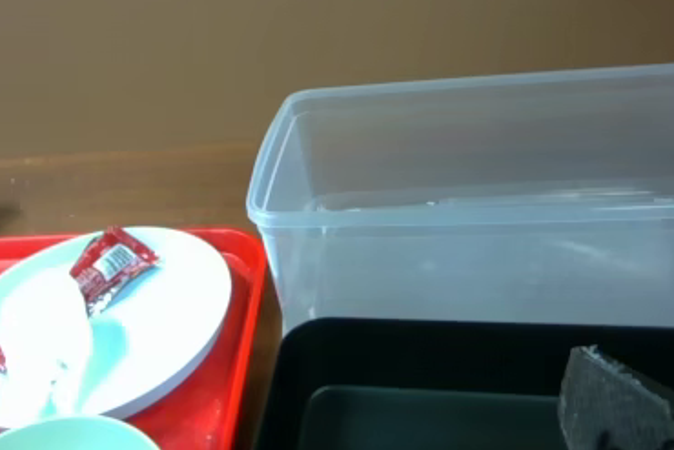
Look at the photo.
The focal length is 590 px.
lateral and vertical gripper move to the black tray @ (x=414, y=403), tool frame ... right by 2.8 inches and down by 6.8 inches
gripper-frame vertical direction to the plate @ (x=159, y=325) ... down
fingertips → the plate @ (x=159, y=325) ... 12.1 inches
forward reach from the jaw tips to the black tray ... 6.1 inches
